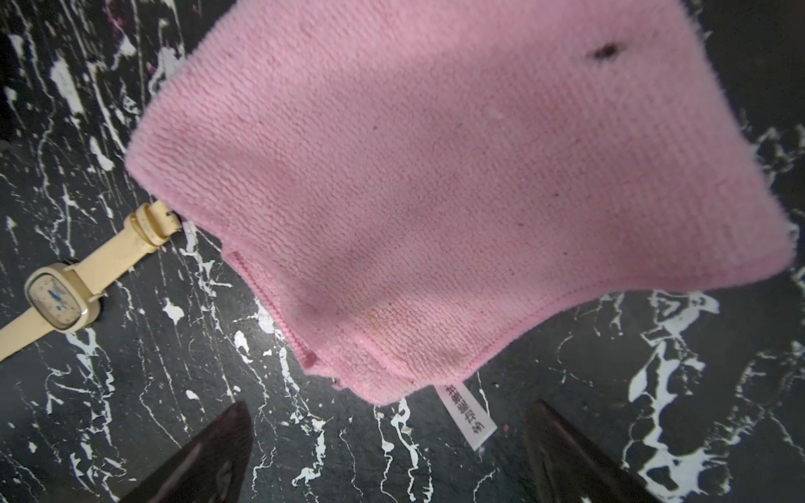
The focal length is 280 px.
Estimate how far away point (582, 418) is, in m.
0.14
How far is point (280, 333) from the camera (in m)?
0.15
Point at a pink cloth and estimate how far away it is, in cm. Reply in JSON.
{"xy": [435, 174], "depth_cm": 10.1}
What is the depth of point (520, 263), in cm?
10.6
